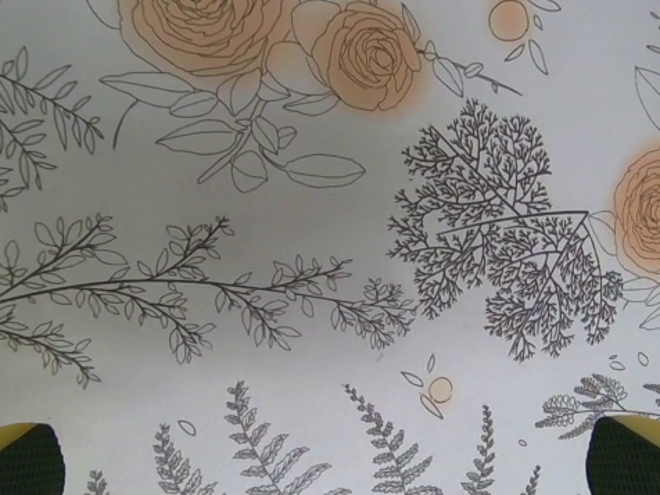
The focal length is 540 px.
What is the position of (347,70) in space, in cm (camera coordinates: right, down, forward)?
(0.4, -4.4, 13.3)

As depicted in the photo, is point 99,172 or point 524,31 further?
point 524,31

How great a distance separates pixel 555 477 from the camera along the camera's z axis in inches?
6.50

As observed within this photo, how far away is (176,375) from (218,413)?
1.4 cm

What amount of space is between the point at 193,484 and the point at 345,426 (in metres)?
0.041

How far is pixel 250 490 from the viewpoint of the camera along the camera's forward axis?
0.134 meters

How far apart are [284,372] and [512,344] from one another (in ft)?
0.220

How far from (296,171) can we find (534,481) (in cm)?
11.7

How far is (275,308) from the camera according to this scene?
0.132 m

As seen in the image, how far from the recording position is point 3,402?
0.115 m

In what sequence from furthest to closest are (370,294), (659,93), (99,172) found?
(659,93) → (370,294) → (99,172)

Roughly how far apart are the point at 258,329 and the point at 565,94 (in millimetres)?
108

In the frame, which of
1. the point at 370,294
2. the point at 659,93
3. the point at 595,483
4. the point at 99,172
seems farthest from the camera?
the point at 659,93

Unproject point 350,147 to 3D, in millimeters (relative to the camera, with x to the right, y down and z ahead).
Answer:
(5, -25, 135)

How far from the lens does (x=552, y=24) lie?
5.96 inches

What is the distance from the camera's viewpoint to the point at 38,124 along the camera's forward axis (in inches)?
4.42

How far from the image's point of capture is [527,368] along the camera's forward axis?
0.158 meters

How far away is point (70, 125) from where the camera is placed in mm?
114

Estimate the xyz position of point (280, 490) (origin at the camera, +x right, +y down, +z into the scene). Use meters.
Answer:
(-0.013, 0.062, 0.137)

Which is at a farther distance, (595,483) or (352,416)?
(352,416)

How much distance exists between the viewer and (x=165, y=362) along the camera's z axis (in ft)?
0.410

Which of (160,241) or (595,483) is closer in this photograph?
(595,483)

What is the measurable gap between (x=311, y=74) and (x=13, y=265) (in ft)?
0.263
